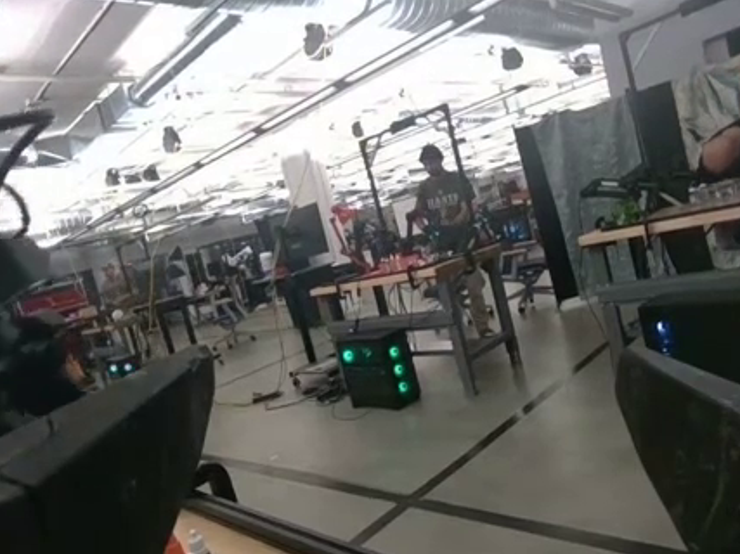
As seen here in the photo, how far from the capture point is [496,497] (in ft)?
7.225

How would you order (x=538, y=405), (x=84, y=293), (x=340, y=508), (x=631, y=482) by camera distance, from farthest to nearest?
1. (x=84, y=293)
2. (x=538, y=405)
3. (x=340, y=508)
4. (x=631, y=482)

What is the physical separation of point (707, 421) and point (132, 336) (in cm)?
526.3

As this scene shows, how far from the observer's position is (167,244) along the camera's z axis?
16.431ft

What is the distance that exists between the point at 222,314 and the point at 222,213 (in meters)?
0.914

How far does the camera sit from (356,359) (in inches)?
142.98

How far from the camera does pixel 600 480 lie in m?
2.122

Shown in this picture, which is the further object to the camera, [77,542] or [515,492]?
[515,492]

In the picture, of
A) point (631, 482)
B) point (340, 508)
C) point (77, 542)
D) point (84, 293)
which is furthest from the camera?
point (84, 293)

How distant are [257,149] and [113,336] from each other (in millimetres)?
2077

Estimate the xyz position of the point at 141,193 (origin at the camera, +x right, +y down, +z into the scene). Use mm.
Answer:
(-2024, -742, 4958)

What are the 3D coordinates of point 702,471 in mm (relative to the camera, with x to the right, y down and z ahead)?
(51, 30, 85)

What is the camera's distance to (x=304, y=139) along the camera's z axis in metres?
5.115

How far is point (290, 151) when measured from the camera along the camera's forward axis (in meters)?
5.105

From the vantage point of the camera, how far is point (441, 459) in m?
2.653

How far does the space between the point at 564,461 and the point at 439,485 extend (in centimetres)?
53.6

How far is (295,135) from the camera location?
5.116 meters

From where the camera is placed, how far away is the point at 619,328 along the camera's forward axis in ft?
9.901

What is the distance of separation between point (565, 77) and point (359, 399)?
3.262 m

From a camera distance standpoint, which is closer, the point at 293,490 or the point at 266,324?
the point at 293,490

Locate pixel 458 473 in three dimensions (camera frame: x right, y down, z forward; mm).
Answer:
(392, 874, 2480)

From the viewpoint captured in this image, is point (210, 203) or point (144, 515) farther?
point (210, 203)

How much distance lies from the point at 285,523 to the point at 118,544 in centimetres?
55.2
